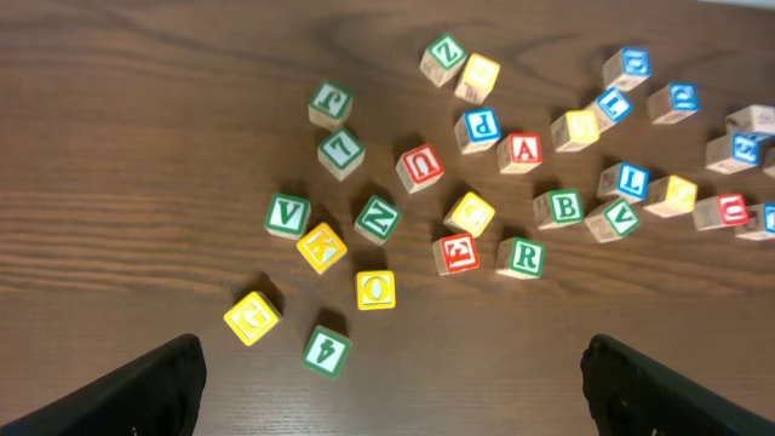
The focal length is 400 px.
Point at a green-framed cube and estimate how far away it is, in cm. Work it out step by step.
Pixel: (378, 219)
Endpoints: (366, 237), (389, 204)
Span in pixels = sqrt((389 - 366)^2 + (237 - 204)^2) = 40 px
Physical span: about 3.4 cm
Distance from the camera = focal length * physical span / span in pixels = 400 * 3.4 / 40 = 34.0 cm
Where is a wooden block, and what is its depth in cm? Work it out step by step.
Pixel: (251, 319)
Endpoints: (234, 332), (269, 303)
Span in pixels = sqrt((269 - 234)^2 + (332 - 303)^2) = 45 px
Physical span: about 3.3 cm
Distance from the camera = focal length * physical span / span in pixels = 400 * 3.3 / 45 = 29.3 cm
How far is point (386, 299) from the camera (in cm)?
31.7
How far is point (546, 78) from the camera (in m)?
0.42
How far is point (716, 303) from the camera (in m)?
0.39
